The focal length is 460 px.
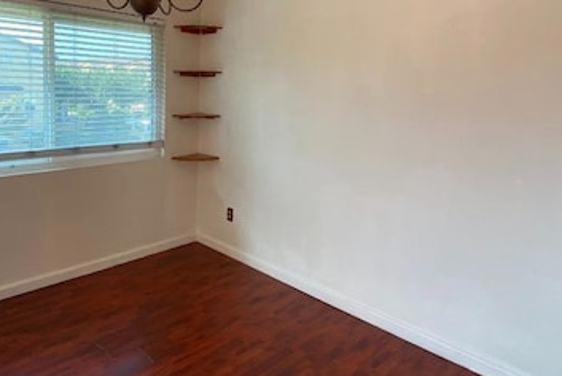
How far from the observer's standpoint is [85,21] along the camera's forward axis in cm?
309

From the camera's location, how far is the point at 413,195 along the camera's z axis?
2.70m

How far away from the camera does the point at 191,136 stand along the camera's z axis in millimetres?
3978

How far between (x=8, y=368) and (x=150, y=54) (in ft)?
7.64

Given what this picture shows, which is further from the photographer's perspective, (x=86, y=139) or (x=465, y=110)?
(x=86, y=139)

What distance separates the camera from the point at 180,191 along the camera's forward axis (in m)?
3.97

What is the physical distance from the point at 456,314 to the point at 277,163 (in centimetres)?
153

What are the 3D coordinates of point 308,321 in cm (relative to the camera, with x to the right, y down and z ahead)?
(16, 81, 300)

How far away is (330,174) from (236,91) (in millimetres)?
1120

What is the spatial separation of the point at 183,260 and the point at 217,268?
31 centimetres

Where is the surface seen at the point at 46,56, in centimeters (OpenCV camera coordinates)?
(-159, -89, 293)

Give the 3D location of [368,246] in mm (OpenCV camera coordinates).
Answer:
(542, 348, 2971)

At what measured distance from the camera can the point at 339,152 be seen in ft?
9.90

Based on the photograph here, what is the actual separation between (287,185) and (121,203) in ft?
4.28

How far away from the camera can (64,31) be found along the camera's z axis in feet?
9.82

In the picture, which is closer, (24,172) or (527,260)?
(527,260)

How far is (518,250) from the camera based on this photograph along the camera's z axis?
2.36 meters

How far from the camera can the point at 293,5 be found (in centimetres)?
310

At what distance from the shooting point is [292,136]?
3.30 m

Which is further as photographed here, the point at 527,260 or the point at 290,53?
the point at 290,53

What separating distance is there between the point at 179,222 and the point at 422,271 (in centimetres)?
214
